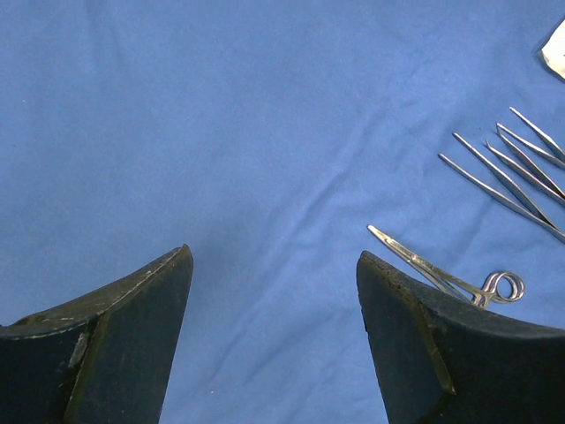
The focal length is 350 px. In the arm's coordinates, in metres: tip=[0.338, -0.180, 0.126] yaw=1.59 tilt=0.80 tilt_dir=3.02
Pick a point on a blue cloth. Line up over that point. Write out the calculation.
Blue cloth: at (245, 132)
Where the gripper would land: (254, 228)
Offset right in the image: about -0.006 m
Offset up in the image: about 0.070 m
Image right, in the arm's axes = (cos(yaw), sin(yaw)) = (cos(1.59), sin(1.59)) = (-0.019, 1.000)
Image up, in the arm's axes = (-sin(yaw), cos(yaw)) = (-1.000, -0.019)
Move = offset right * image right + offset up * image up = -0.006 * (-0.019, 1.000) + 0.070 * (-1.000, -0.019) = (-0.070, -0.007) m
Goal = tip + move = (0.338, -0.180) + (-0.070, -0.007) = (0.268, -0.187) m
Distance to move = sqrt((-0.070)^2 + (-0.007)^2) = 0.070 m
Lined up already (within 0.02 m)? 0.070 >= 0.02, so no
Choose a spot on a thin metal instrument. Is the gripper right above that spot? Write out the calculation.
Thin metal instrument: at (450, 284)
Where the gripper would land: (254, 228)
Offset right in the image: about 0.157 m
Offset up in the image: about -0.047 m
Image right, in the arm's axes = (cos(yaw), sin(yaw)) = (cos(1.59), sin(1.59)) = (-0.019, 1.000)
Image up, in the arm's axes = (-sin(yaw), cos(yaw)) = (-1.000, -0.019)
Move = offset right * image right + offset up * image up = 0.157 * (-0.019, 1.000) + (-0.047) * (-1.000, -0.019) = (0.044, 0.158) m
Goal = tip + move = (0.338, -0.180) + (0.044, 0.158) = (0.382, -0.022) m
Distance to move = sqrt(0.044^2 + 0.158^2) = 0.164 m
Lined up (within 0.02 m)? 0.164 >= 0.02, so no
